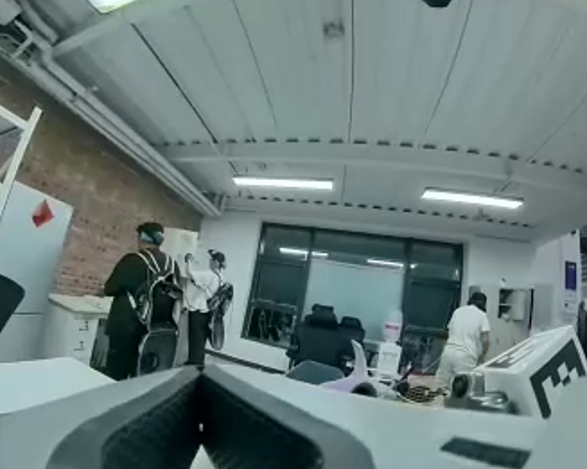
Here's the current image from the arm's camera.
1. Estimate the distance from the camera to the surface at (60, 49).
approximately 1.4 meters
2. Of the surface at (271, 78) and the surface at (291, 144), which one is farther from the camera?
the surface at (291, 144)
3. Please tell me the depth of the surface at (237, 279) as seen from the camera.
approximately 4.9 meters
4. What's the as-the-crow-flies distance from the surface at (146, 54) to the surface at (61, 232)?
approximately 1.7 meters
5. Seen from the camera, which is farther off, the surface at (304, 336) or the surface at (146, 54)?
the surface at (304, 336)
6. Guess how far the surface at (61, 232) is from the lens.
approximately 1.5 meters
